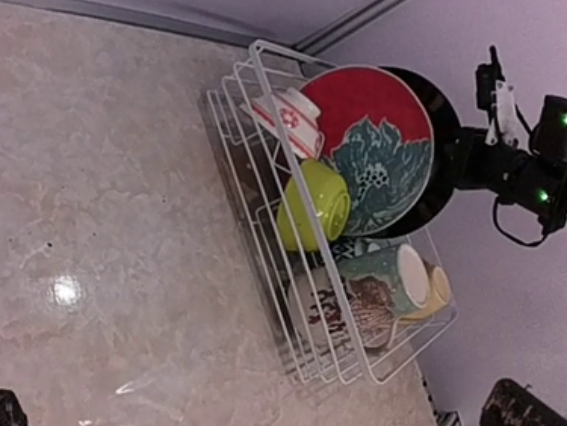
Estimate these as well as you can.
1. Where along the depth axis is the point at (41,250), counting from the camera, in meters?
Close to 0.410 m.
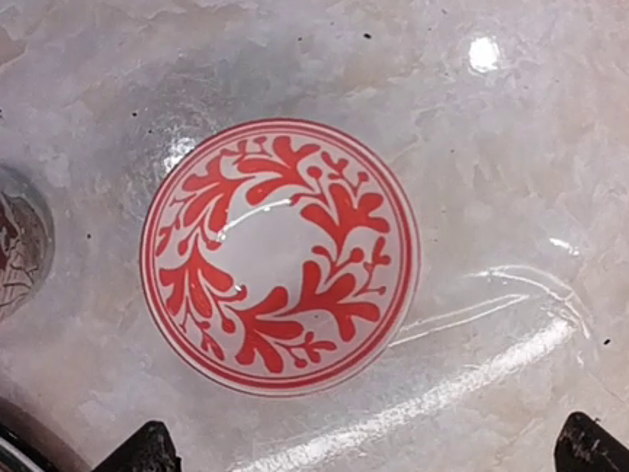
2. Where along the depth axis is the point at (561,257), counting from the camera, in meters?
Close to 0.289 m.
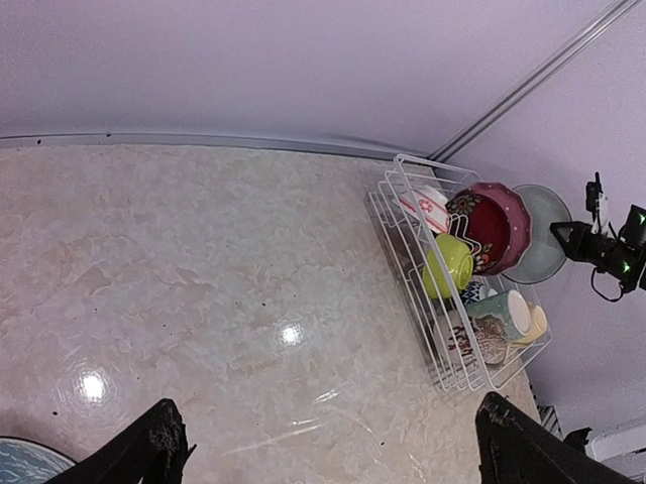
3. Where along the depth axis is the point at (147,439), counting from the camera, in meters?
Close to 0.073 m.
